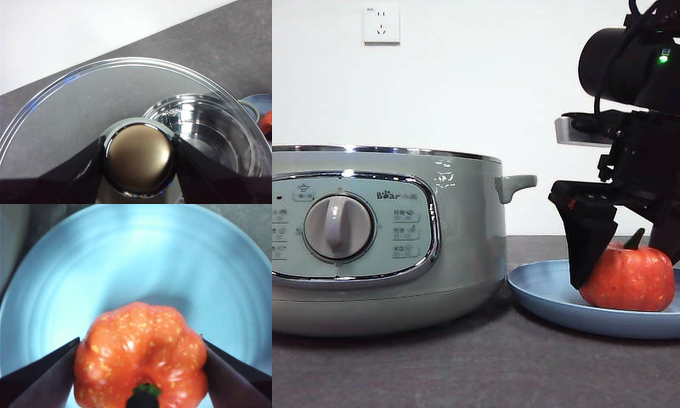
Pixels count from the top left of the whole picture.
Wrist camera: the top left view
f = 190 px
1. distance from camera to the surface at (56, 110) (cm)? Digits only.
66.6
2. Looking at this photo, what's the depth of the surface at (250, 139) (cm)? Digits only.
17.0
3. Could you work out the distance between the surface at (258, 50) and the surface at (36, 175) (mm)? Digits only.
825
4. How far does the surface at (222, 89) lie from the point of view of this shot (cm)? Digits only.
17.7
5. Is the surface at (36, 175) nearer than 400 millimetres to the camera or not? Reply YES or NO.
NO.
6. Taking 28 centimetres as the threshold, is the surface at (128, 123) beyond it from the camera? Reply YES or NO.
NO.
